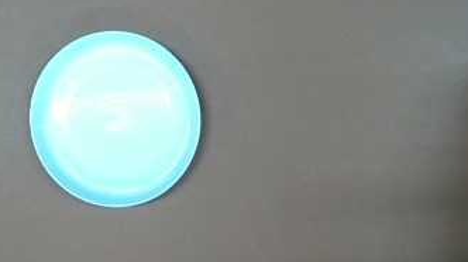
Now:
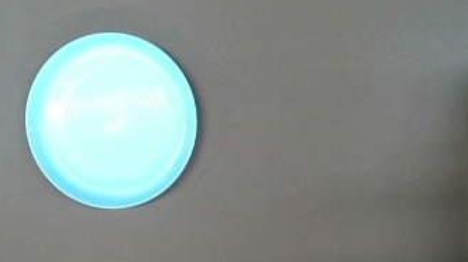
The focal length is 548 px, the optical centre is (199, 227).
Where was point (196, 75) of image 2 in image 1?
[201, 74]
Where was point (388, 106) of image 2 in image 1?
[393, 106]
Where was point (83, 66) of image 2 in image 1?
[88, 65]
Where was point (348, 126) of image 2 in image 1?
[353, 126]
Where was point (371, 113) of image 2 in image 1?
[376, 113]
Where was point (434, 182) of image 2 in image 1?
[440, 183]
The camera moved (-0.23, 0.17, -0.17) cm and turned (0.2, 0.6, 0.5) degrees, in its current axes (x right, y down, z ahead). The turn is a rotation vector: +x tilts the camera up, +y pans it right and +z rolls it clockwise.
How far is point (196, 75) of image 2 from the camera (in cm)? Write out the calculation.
Match in image 1: (201, 74)
Lens distortion: small
With the camera's turn undone = (201, 74) rotated by (-0.2, -0.6, -0.5) degrees = (194, 76)
Disparity in x = 194 - 196 = -2 px, too small to triangulate
Depth ≈ 58.5 cm
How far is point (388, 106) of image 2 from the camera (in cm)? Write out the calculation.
Match in image 1: (393, 106)
Lens distortion: small
With the camera's turn undone = (393, 106) rotated by (-0.2, -0.6, -0.5) degrees = (385, 107)
Disparity in x = 385 - 388 = -3 px, too small to triangulate
Depth ≈ 58.0 cm
